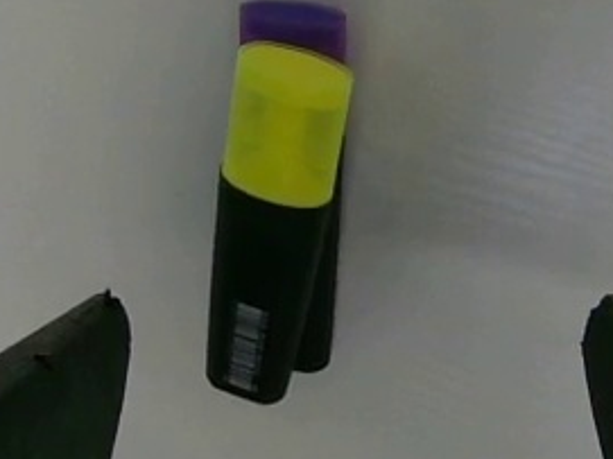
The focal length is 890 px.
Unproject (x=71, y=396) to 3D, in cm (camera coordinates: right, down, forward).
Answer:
(-3.1, 2.2, 12.3)

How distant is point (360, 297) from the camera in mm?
250

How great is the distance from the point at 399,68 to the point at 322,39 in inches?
0.81

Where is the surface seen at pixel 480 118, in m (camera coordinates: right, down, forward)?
(0.042, -0.027, 0.213)

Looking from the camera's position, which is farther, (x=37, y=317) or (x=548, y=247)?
(x=37, y=317)

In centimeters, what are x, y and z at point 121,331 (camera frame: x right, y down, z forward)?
(-3.0, 1.7, 15.0)

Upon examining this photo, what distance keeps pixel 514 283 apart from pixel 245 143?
82 mm

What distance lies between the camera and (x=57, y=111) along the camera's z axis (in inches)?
9.90

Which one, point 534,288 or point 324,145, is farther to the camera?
point 534,288

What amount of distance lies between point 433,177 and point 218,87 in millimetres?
60

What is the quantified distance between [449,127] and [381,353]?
74 mm

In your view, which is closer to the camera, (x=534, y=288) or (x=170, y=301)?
(x=534, y=288)

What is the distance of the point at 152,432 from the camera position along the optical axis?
0.991 ft

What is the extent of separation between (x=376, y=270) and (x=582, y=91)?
7.5cm

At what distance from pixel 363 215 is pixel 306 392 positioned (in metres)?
0.065

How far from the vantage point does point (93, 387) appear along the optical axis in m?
0.133

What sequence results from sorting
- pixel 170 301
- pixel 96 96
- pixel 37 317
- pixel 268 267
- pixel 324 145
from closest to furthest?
pixel 324 145
pixel 268 267
pixel 96 96
pixel 170 301
pixel 37 317

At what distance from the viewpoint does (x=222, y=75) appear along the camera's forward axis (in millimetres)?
230

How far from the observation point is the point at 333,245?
0.237 meters

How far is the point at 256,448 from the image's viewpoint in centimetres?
29.1

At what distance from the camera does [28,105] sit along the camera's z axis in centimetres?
25.3

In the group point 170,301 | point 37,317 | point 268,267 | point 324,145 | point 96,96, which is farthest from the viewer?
point 37,317

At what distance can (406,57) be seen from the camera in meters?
0.212
